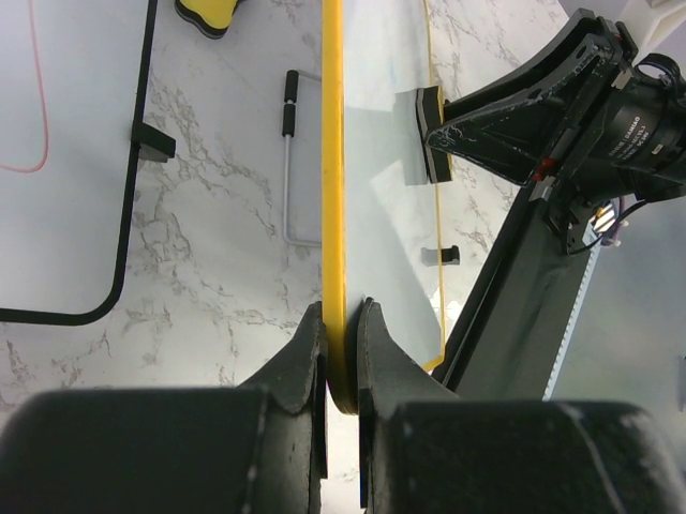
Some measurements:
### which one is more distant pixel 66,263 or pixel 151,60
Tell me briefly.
Between pixel 66,263 and pixel 151,60, the more distant from the lens is pixel 151,60.

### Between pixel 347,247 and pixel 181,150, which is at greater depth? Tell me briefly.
From the camera's viewpoint, the farther of pixel 347,247 and pixel 181,150 is pixel 181,150.

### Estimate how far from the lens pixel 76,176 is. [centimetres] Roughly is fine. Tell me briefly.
The distance from the camera to pixel 76,176 is 21 cm.

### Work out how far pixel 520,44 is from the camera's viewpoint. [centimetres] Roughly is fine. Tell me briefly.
In this image, the depth of pixel 520,44 is roughly 56 cm.

